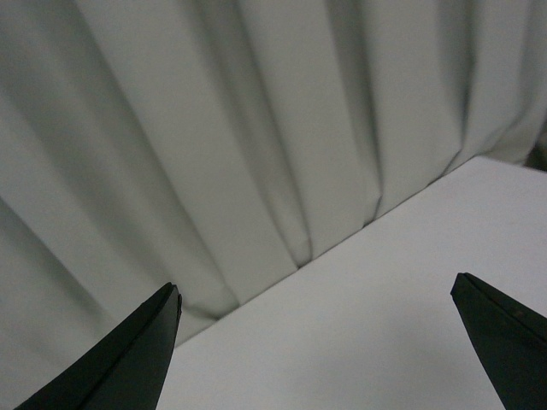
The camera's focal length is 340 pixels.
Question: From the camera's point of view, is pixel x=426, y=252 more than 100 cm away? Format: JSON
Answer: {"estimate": false}

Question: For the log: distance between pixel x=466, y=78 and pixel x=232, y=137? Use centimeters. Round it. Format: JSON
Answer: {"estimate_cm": 35}

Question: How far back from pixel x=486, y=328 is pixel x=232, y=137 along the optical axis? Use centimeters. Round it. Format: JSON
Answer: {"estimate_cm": 26}

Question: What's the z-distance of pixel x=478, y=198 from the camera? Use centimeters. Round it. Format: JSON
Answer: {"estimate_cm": 51}

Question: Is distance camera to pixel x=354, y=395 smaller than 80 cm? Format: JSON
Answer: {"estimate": true}

